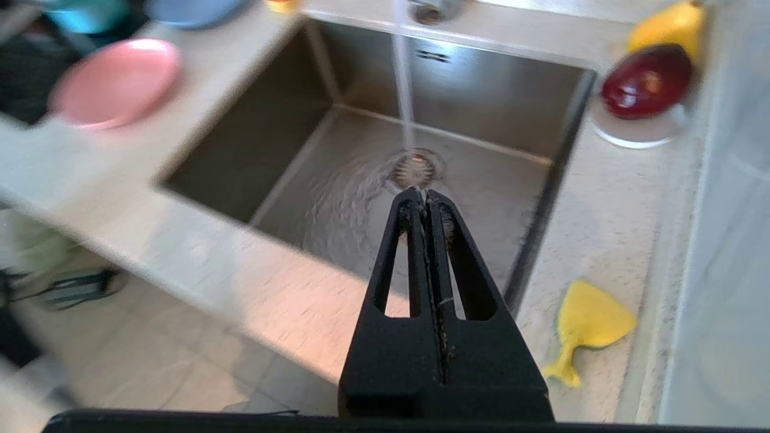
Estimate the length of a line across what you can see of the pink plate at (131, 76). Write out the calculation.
Physical size ≈ 21.2 cm
Edge pixels: (62, 117), (177, 50)
Size in the image = √((177 - 62)² + (117 - 50)²) = 133 px
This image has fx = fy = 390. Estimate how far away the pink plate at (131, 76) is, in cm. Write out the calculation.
Distance from the camera = focal length · physical size / size in the image = 390 · 21.2 / 133 = 62.2 cm
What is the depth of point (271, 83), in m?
0.662
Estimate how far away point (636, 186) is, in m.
0.425
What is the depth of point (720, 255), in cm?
28.8
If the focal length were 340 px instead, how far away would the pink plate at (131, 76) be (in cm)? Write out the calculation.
Distance from the camera = focal length · physical size / size in the image = 340 · 21.2 / 133 = 54.2 cm
